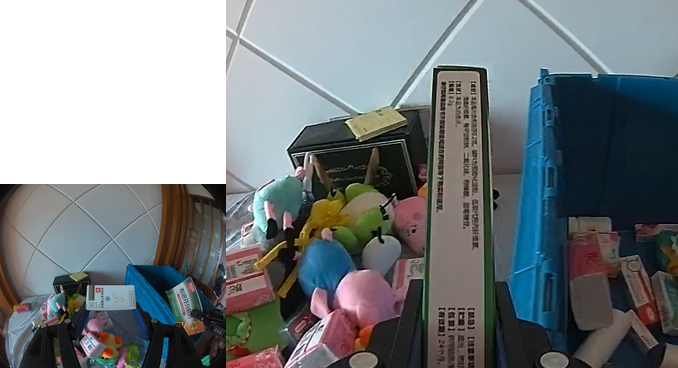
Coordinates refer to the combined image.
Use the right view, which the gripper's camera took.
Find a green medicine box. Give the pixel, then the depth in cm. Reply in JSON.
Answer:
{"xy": [457, 272], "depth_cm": 10.5}

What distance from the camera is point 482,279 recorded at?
0.104m

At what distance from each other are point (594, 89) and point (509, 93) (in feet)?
0.845

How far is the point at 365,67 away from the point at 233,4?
0.375 meters

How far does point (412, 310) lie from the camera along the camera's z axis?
101 mm

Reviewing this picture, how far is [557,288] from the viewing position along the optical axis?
0.719 feet

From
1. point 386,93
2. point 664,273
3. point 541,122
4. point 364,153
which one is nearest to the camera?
point 541,122

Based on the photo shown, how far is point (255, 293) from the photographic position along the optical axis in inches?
19.33

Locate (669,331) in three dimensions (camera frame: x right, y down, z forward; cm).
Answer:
(31.2, 20.9, 42.6)

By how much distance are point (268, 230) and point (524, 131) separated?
56.3 cm

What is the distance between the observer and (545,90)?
45.3 centimetres

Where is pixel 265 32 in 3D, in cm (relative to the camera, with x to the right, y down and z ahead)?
(-43.0, -35.2, 71.3)

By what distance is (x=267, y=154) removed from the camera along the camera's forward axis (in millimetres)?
921

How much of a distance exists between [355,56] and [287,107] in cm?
23.3

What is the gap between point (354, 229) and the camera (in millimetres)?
626

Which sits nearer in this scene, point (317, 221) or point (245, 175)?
point (317, 221)

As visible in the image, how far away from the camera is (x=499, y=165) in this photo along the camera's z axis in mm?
861

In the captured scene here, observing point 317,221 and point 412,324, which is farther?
point 317,221
